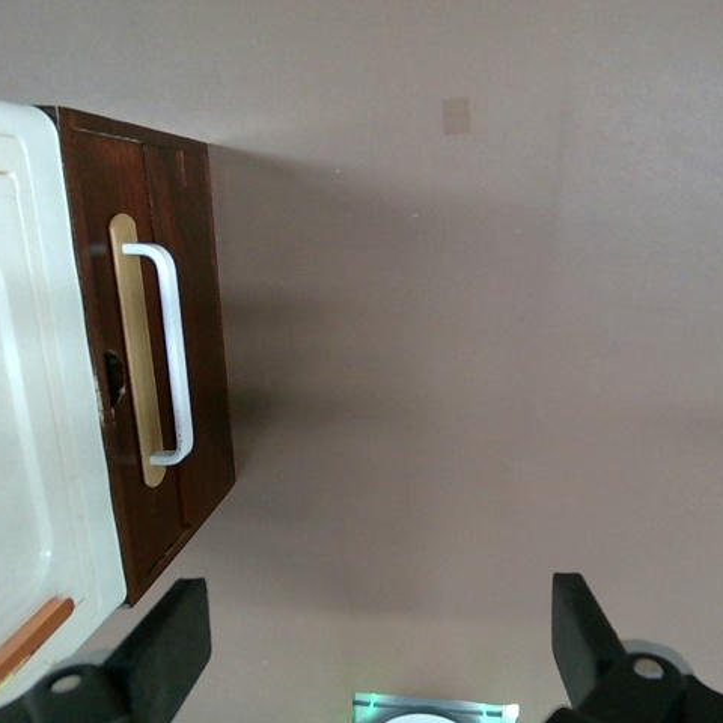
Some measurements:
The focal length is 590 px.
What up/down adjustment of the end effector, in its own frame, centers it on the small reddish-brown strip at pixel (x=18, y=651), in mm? Estimate: 127 millimetres down.
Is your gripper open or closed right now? My gripper is open, with its two dark fingers spread apart.
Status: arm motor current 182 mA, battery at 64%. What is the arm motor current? 182 mA
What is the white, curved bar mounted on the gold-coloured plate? A handle
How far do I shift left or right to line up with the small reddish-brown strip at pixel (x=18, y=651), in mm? Should be 208 millimetres to the left.
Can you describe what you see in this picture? A dark brown wooden piece of furniture with a white top and a white handle stands on a plain greyish-beige surface, with two black gripper fingers at the bottom of the view.
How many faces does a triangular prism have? A triangular prism has five faces.
